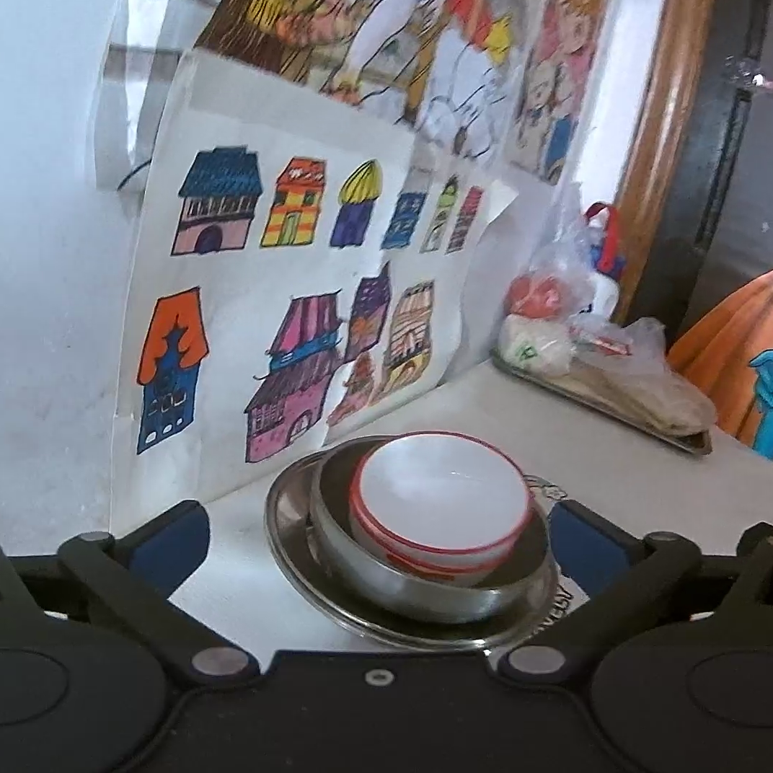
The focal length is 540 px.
Need depth of the red-rimmed white bowl at (x=443, y=502) from the camera. A rough figure will do.

10 inches or so.

Estimate the red-rimmed white bowl at (x=443, y=502)'s real width, not how big it looks in the image. A rough figure will do.

Maybe 3 inches.

